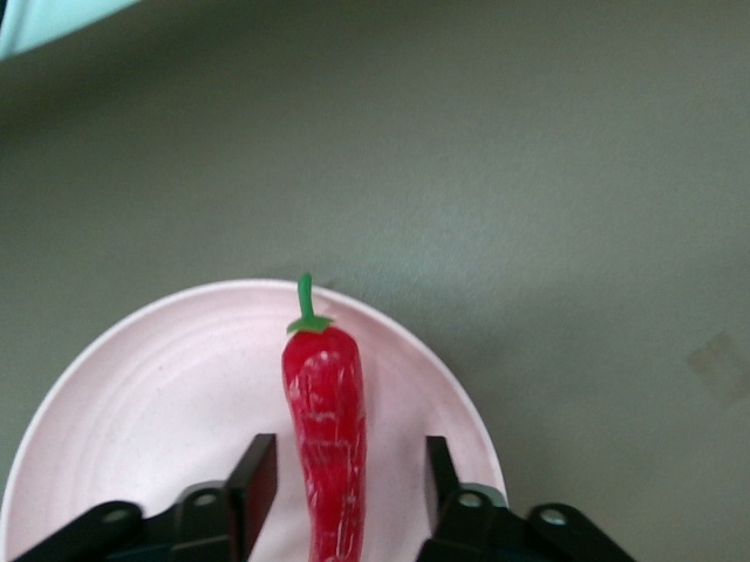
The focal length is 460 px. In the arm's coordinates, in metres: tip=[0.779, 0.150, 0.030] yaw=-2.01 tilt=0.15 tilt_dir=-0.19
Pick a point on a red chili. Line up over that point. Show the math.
Red chili: pixel (325, 434)
Going straight down, the gripper lands at: (351, 453)
Offset right in the picture ≈ -0.009 m
Offset up in the picture ≈ 0.008 m
Picture right, in the arm's axes = (cos(yaw), sin(yaw)) = (cos(-2.01), sin(-2.01)) = (-0.425, -0.905)
Picture up, in the arm's axes = (-sin(yaw), cos(yaw)) = (0.905, -0.425)
Move = offset right × picture right + offset up × picture up = -0.009 × (-0.425, -0.905) + 0.008 × (0.905, -0.425) = (0.011, 0.005) m
Goal = tip + move = (0.779, 0.150) + (0.011, 0.005) = (0.790, 0.155) m
Length of the move = √(0.011² + 0.005²) = 0.012 m
Lined up already (within 0.02 m)? 0.012 < 0.02, so yes
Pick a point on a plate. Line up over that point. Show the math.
Plate: pixel (154, 410)
Going straight down, the gripper lands at: (351, 453)
Offset right in the picture ≈ -0.092 m
Offset up in the picture ≈ 0.011 m
Picture right, in the arm's axes = (cos(yaw), sin(yaw)) = (cos(-2.01), sin(-2.01)) = (-0.425, -0.905)
Picture up, in the arm's axes = (-sin(yaw), cos(yaw)) = (0.905, -0.425)
Move = offset right × picture right + offset up × picture up = -0.092 × (-0.425, -0.905) + 0.011 × (0.905, -0.425) = (0.049, 0.079) m
Goal = tip + move = (0.779, 0.150) + (0.049, 0.079) = (0.828, 0.229) m
Length of the move = √(0.049² + 0.079²) = 0.093 m
Lined up already (within 0.02 m)? 0.093 ≥ 0.02, so no
